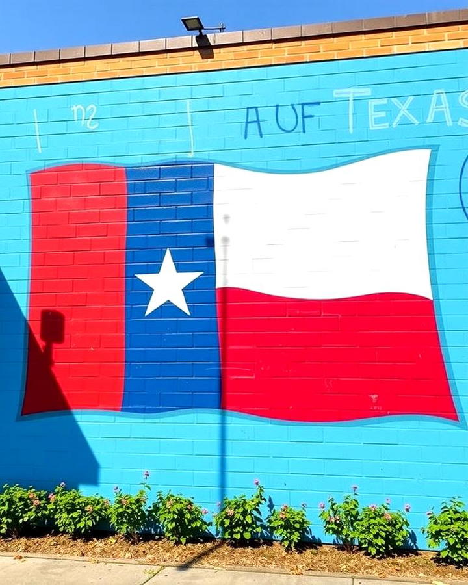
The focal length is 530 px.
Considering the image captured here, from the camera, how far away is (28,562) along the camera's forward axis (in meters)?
4.95

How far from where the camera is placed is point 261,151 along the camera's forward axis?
5773mm

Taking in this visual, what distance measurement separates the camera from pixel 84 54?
20.2 ft

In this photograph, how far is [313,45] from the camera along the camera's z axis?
5777mm

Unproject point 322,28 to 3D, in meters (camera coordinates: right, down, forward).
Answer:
(0.95, -2.86, 5.73)

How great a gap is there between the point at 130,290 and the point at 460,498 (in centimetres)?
395

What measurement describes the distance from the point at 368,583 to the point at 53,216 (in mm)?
4927

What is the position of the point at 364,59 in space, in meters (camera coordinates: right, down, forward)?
(1.41, -2.51, 5.68)

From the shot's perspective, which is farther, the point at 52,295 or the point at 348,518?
the point at 52,295

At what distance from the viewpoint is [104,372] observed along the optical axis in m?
5.84

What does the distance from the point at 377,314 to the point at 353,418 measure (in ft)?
3.54

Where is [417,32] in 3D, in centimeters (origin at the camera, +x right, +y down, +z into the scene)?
(195, -275, 561)

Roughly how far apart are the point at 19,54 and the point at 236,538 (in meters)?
5.97

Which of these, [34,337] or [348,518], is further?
[34,337]

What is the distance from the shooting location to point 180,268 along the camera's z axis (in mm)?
5801

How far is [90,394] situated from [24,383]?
0.81 meters

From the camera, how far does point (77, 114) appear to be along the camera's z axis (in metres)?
6.18

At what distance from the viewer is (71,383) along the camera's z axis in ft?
19.4

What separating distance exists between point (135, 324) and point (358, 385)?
247 centimetres

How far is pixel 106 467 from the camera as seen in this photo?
5715mm
